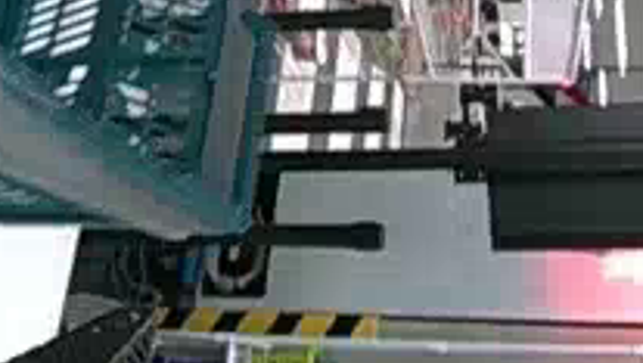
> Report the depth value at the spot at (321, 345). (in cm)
Approximately 188.9 centimeters.
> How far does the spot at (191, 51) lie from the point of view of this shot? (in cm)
Roughly 55.8 centimeters from the viewpoint.
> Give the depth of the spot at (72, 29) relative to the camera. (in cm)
Roughly 60.5 centimeters.
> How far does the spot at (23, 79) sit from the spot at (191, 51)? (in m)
About 0.272 meters apart.
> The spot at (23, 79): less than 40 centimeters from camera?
yes
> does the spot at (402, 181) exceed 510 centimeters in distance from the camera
no
